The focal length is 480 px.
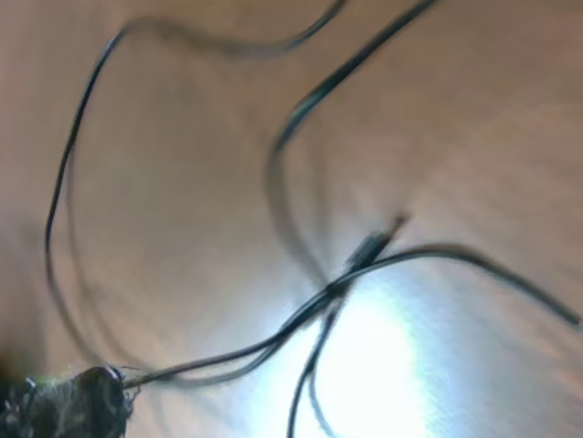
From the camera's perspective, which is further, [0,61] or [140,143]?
[0,61]

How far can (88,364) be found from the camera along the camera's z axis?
460mm

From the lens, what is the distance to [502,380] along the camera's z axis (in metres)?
0.265

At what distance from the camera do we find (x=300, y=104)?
13.40 inches

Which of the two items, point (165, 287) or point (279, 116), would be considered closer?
point (279, 116)

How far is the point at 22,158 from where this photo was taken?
1.682 feet

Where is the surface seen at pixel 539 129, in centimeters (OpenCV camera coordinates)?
(13.9, -5.0, 25.7)

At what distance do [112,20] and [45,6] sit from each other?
9.7cm

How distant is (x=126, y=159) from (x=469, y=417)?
13.33 inches

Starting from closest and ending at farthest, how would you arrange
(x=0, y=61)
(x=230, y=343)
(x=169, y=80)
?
(x=230, y=343) → (x=169, y=80) → (x=0, y=61)

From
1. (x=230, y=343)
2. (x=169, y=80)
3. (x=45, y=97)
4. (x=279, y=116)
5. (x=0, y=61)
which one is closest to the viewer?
(x=279, y=116)

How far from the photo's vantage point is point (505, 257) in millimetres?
266

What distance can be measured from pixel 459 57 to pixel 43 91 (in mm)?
399

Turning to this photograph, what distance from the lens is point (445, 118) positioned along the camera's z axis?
0.936ft

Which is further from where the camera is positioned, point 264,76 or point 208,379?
point 208,379

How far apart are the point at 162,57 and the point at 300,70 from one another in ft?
0.441

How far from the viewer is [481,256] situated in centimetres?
27.3

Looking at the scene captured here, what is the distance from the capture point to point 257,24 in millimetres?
361

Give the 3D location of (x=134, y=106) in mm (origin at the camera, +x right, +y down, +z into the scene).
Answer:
(-131, -95, 428)

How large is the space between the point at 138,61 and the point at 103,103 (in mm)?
54

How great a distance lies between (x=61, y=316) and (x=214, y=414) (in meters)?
0.195

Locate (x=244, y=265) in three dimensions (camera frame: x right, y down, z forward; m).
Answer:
(-0.034, 0.035, 0.365)

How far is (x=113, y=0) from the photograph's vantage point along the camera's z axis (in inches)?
17.44
